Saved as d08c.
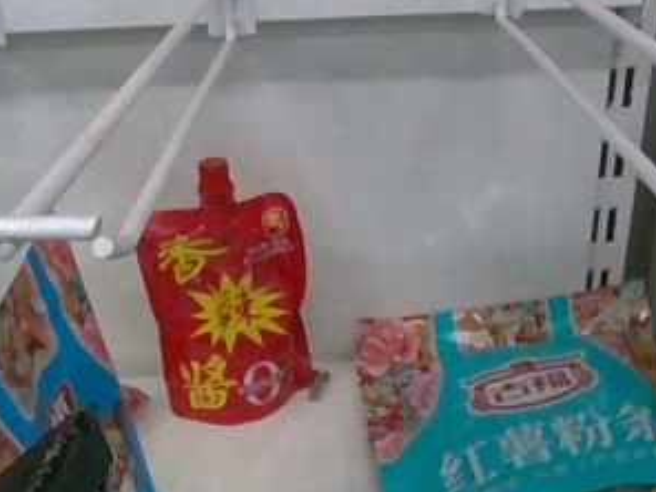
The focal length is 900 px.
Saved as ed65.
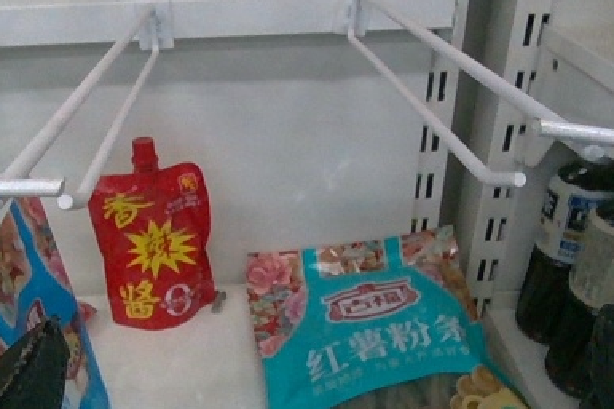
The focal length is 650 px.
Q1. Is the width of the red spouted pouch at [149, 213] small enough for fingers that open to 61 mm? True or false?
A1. False

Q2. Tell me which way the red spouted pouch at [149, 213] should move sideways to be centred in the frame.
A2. Right

